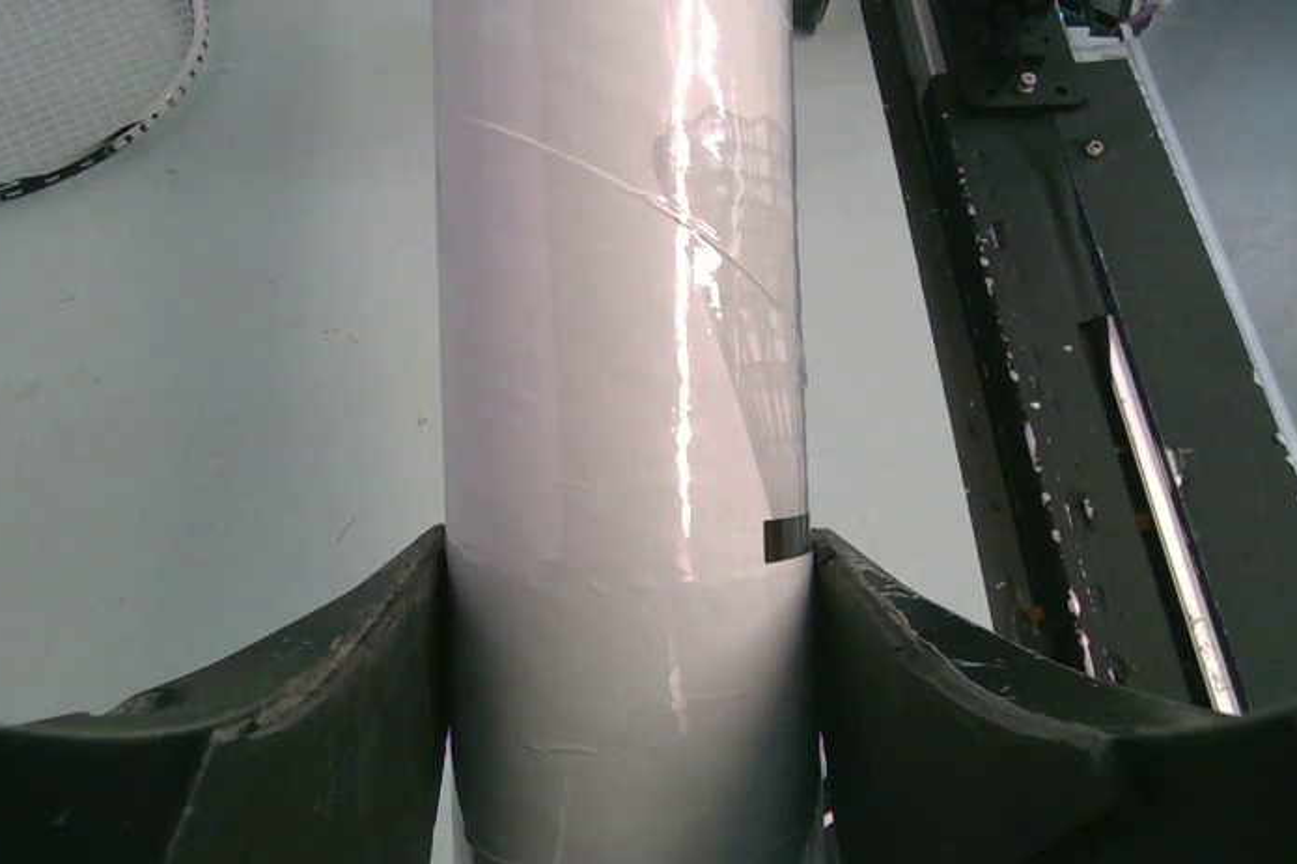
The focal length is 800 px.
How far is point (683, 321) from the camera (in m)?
0.109
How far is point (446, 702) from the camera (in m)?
0.128
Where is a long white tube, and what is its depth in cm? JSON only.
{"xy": [616, 172], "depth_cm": 10.8}
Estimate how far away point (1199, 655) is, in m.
0.333
